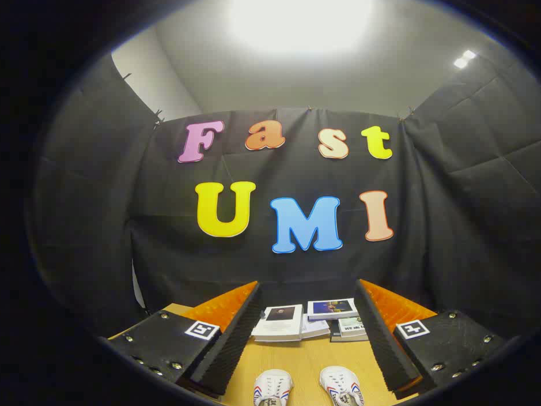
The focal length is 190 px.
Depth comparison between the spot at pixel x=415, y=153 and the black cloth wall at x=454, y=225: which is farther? the spot at pixel x=415, y=153
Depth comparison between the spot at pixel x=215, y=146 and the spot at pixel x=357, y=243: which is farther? the spot at pixel x=215, y=146
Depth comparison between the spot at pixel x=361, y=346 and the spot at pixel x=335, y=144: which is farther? the spot at pixel x=335, y=144
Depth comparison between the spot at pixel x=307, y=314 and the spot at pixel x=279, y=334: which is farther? the spot at pixel x=307, y=314
